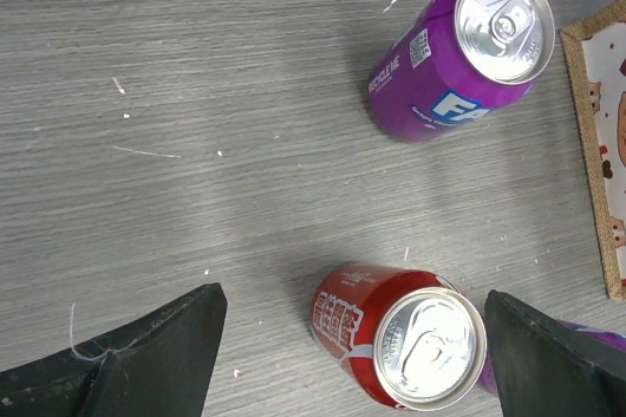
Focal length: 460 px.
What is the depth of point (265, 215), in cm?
29.1
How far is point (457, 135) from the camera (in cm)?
33.1
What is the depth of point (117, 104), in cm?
26.5
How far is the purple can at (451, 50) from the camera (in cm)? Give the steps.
Actual size ≈ 6.2 cm
Opposite edges: (416, 20), (512, 102)
Size in pixels = √((512 − 416)² + (102 − 20)²) = 126 px
Depth = focal length × actual size / size in pixels = 460 × 6.2 / 126 = 22.6 cm
